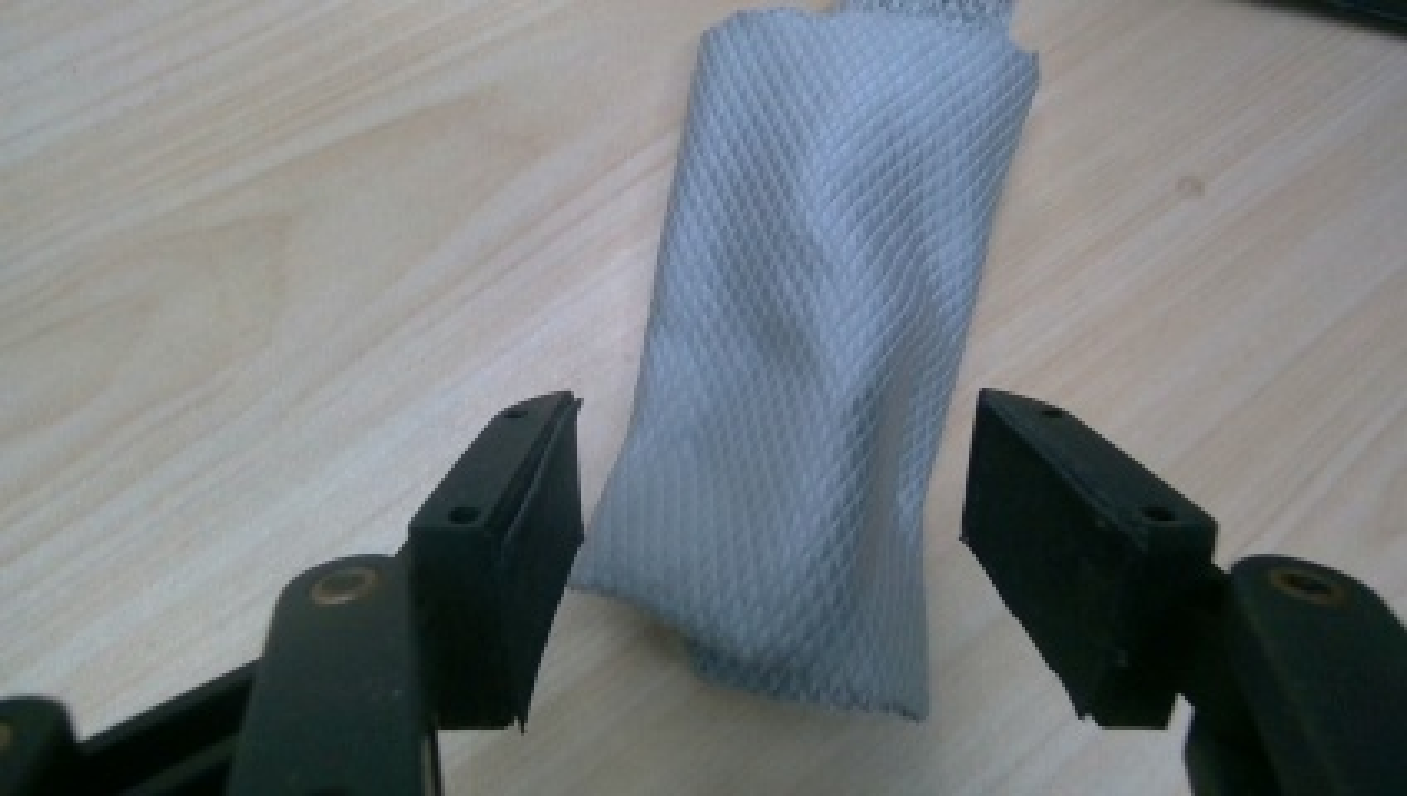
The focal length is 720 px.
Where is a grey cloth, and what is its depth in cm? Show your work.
Position in the image: (861, 101)
Edge pixels: (654, 309), (958, 361)
Apparent size = √((958 − 654)² + (361 − 309)²) = 308 px
Real size ≈ 6.2 cm
Depth = focal length × real size / apparent size = 720 × 6.2 / 308 = 14.5 cm
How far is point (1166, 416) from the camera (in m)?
0.151
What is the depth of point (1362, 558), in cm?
14.7
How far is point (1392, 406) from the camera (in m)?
0.156
